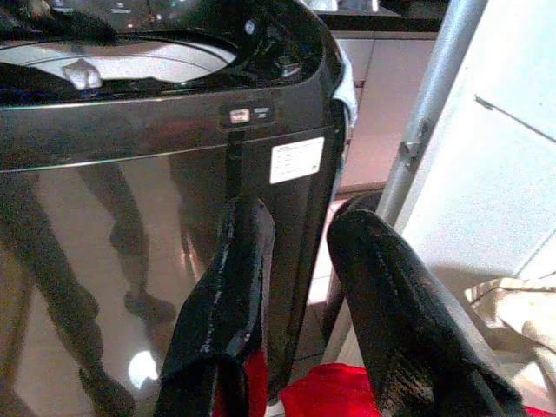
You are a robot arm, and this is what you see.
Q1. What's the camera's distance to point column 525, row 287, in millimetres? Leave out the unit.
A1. 270

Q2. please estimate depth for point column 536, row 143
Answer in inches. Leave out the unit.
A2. 9.8

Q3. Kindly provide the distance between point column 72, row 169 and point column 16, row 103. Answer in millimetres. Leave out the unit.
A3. 63

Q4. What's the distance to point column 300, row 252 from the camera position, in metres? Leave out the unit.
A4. 0.500

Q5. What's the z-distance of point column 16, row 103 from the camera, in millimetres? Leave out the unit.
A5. 271

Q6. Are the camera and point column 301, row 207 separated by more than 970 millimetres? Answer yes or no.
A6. No.

